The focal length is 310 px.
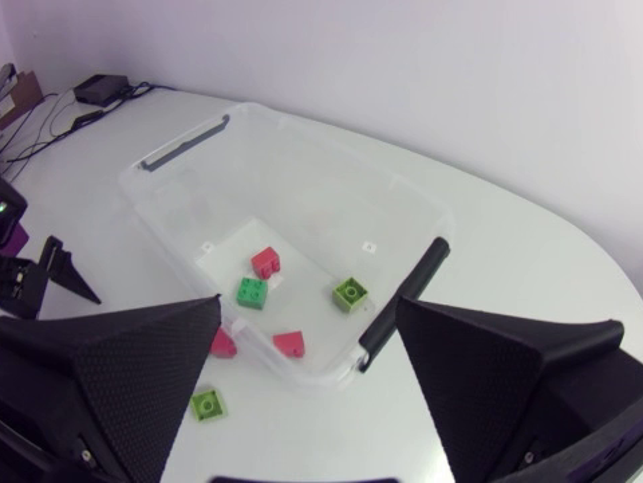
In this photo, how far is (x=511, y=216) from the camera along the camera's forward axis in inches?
19.30

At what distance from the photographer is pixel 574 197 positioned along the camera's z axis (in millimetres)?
470

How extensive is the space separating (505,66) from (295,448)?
619 millimetres

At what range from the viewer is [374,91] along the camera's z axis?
53.5 centimetres

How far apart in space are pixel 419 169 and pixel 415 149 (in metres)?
0.069

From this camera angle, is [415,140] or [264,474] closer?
[264,474]

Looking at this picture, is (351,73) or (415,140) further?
(415,140)

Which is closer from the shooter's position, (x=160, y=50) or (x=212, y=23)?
(x=212, y=23)

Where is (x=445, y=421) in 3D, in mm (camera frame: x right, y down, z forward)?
(35, 51, 70)

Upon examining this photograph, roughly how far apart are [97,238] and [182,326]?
48.1cm

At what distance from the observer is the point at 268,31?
0.513 meters

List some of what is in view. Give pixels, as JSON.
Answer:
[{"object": "container", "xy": [184, 222]}]

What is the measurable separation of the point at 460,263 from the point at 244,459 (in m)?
0.388

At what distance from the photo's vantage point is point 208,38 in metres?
0.573

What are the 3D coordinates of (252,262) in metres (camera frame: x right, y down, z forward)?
(-0.086, 0.026, 0.373)

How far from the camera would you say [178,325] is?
0.073m

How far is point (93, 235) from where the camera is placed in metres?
0.418

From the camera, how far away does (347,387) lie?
0.317 meters
